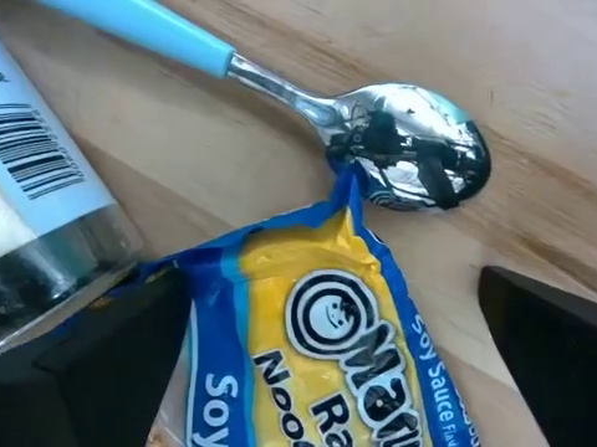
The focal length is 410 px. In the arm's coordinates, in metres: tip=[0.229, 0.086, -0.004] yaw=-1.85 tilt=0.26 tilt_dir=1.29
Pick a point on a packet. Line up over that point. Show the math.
Packet: at (322, 335)
Spot straight below the gripper: (346, 289)
Error right in the picture ≈ -0.001 m
Error up in the picture ≈ 0.000 m
Picture right, in the arm's axes = (cos(yaw), sin(yaw)) = (cos(-1.85), sin(-1.85)) = (-0.276, -0.961)
Picture up, in the arm's axes = (-sin(yaw), cos(yaw)) = (0.961, -0.276)
Move = error right × picture right + error up × picture up = -0.001 × (-0.276, -0.961) + 0.000 × (0.961, -0.276) = (0.000, 0.001) m
Target = tip + move = (0.229, 0.086) + (0.000, 0.001) = (0.229, 0.087) m
Distance to move = √(0.000² + 0.001²) = 0.001 m
Lined up before the move (within 0.02 m)? 0.001 < 0.02, so yes
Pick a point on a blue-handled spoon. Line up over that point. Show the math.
Blue-handled spoon: at (411, 130)
Spot straight below the gripper: (346, 289)
Error right in the picture ≈ 0.013 m
Error up in the picture ≈ 0.042 m
Picture right, in the arm's axes = (cos(yaw), sin(yaw)) = (cos(-1.85), sin(-1.85)) = (-0.276, -0.961)
Picture up, in the arm's axes = (-sin(yaw), cos(yaw)) = (0.961, -0.276)
Move = error right × picture right + error up × picture up = 0.013 × (-0.276, -0.961) + 0.042 × (0.961, -0.276) = (0.037, -0.024) m
Target = tip + move = (0.229, 0.086) + (0.037, -0.024) = (0.266, 0.062) m
Distance to move = √(0.037² + (-0.024)²) = 0.044 m
Lined up before the move (within 0.02 m)? 0.044 ≥ 0.02, so no
